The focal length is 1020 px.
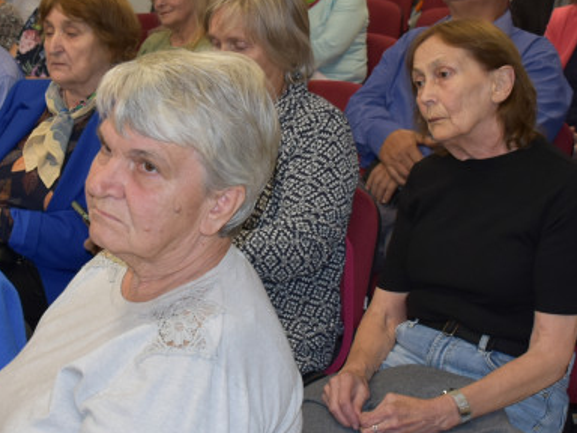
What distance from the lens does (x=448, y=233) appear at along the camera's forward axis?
205 cm

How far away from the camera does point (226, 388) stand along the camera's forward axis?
3.88 ft

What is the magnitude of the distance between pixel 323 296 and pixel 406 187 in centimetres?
29

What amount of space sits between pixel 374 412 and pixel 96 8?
1351 mm

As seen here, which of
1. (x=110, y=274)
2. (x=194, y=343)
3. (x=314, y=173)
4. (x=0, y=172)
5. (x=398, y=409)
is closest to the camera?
(x=194, y=343)

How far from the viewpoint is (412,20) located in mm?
6399

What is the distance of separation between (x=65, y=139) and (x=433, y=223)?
3.25ft

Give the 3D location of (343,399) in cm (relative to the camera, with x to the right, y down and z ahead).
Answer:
(10, 34, 192)

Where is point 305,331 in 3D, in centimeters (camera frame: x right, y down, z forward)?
(3, 24, 218)

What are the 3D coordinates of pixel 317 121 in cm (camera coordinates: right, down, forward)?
(6, -21, 226)

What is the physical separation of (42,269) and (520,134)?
46.6 inches

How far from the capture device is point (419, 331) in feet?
6.89

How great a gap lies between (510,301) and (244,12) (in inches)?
37.7

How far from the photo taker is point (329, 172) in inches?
85.1

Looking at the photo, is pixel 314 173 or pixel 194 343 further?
pixel 314 173

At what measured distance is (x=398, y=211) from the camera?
2181 millimetres

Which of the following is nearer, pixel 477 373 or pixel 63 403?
pixel 63 403

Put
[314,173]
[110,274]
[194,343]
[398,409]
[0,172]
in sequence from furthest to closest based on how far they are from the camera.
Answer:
[0,172]
[314,173]
[398,409]
[110,274]
[194,343]

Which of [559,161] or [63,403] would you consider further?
[559,161]

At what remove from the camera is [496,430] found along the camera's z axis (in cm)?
183

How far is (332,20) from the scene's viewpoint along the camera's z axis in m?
4.34

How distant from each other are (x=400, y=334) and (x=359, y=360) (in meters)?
0.12

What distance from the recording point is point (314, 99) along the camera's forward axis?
2359 millimetres
